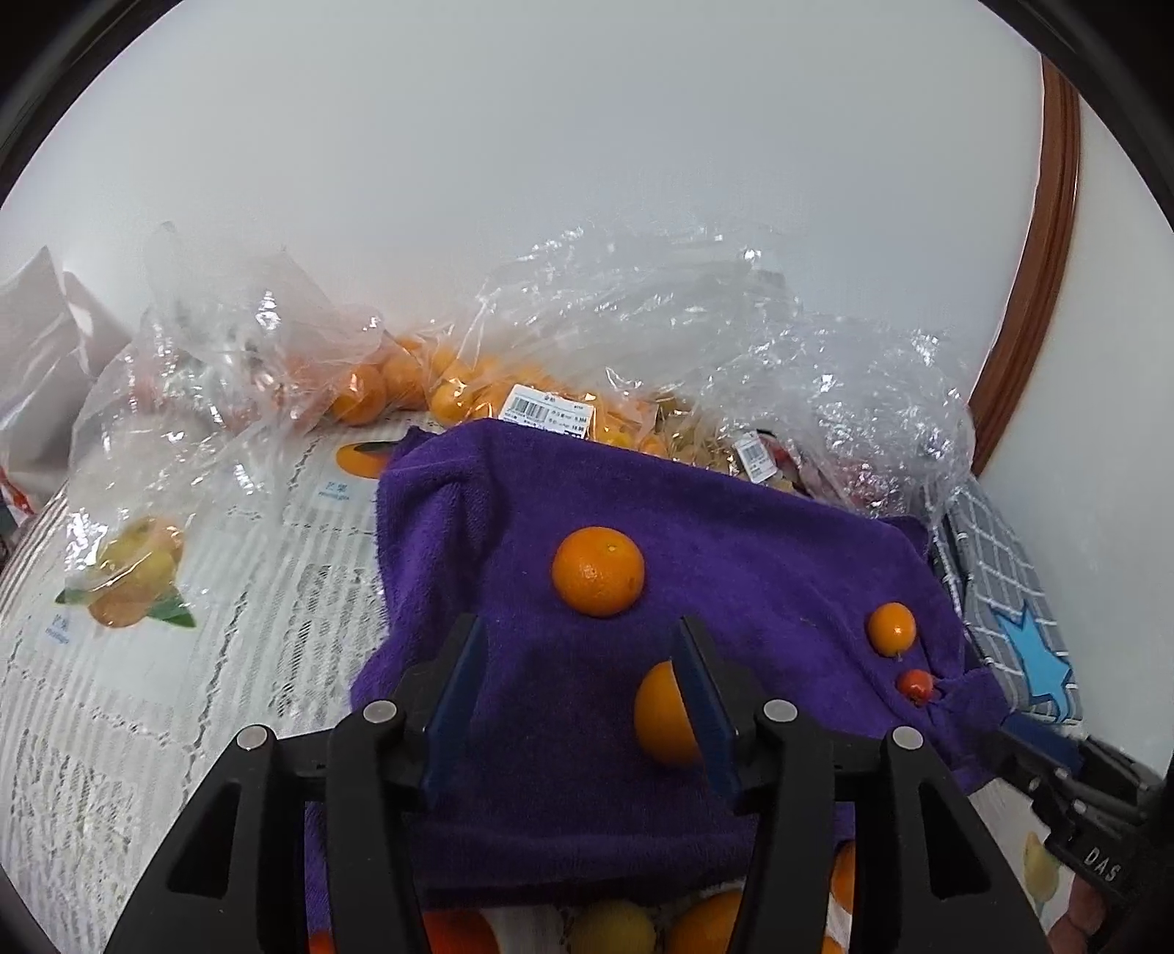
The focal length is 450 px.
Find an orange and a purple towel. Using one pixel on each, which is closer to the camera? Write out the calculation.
Orange: at (596, 571), depth ≈ 18.4 cm
Purple towel: at (556, 809), depth ≈ 12.4 cm
Comparison: 12.4 < 18.4
Closer to the camera: purple towel
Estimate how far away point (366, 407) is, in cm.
26.1
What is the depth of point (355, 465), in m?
0.23
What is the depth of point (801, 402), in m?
0.34
